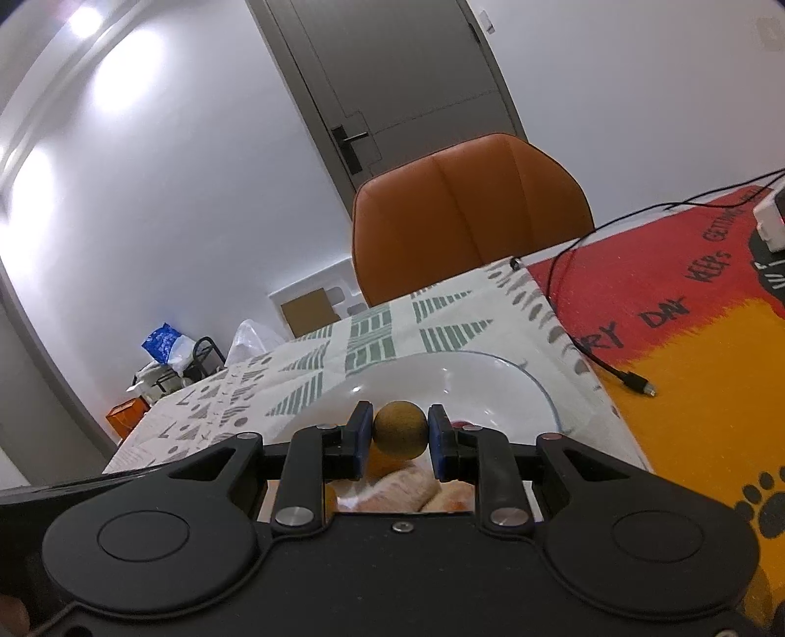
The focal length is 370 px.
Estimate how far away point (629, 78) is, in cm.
60.3
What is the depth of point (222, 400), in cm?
44.9
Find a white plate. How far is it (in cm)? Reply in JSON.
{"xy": [478, 388], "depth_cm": 24.0}
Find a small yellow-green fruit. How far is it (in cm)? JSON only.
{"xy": [399, 423], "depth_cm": 11.9}
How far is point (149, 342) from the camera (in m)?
1.63
